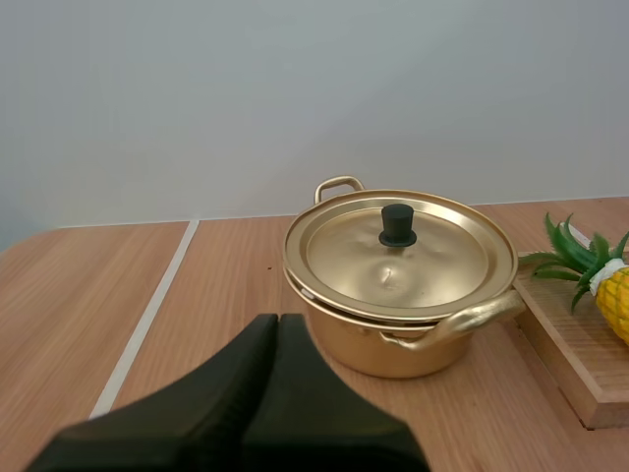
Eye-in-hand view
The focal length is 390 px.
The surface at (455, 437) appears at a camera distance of 23.4 centimeters.
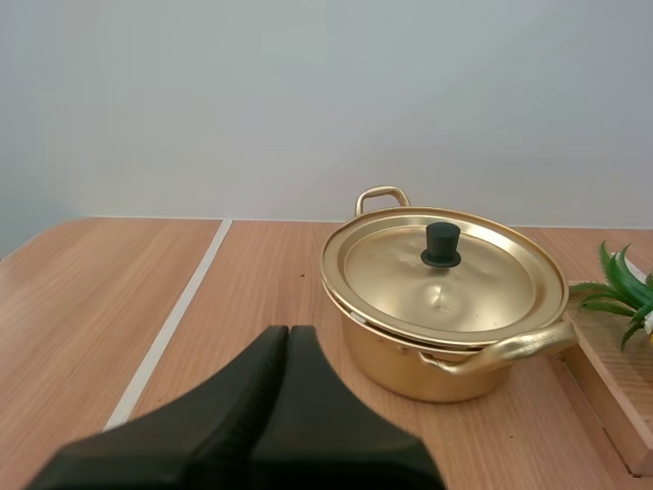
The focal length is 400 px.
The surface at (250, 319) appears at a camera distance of 34.7 centimeters.
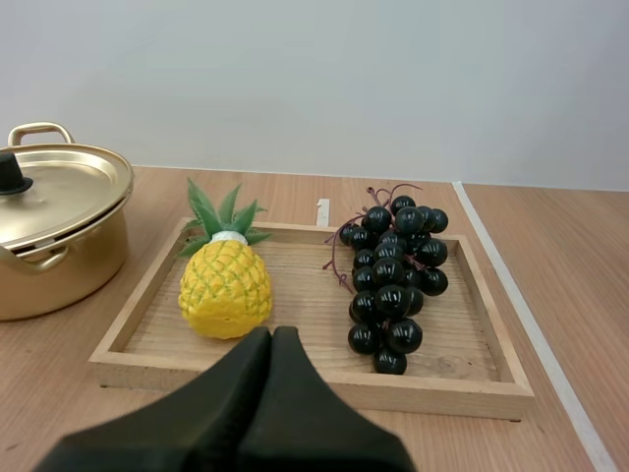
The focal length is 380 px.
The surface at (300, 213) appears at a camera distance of 41.1 centimeters.
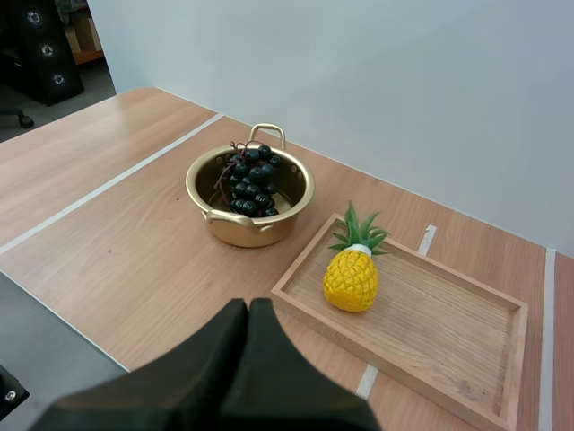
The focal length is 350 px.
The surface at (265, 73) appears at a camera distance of 59.5 centimeters.
